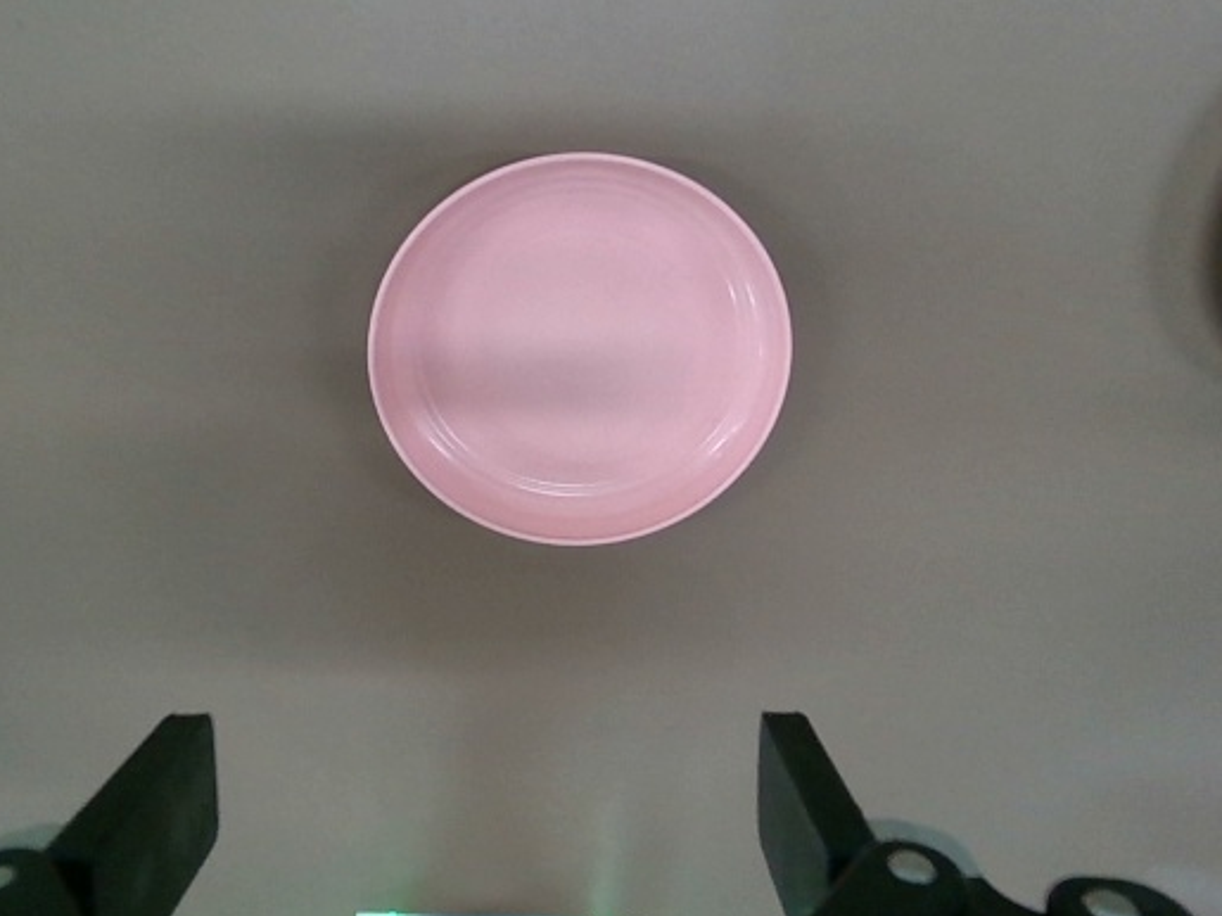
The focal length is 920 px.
[request] Determine whether the pink plate is narrower than 93mm. Write 1 for yes and 0 for no.
[reply] 0
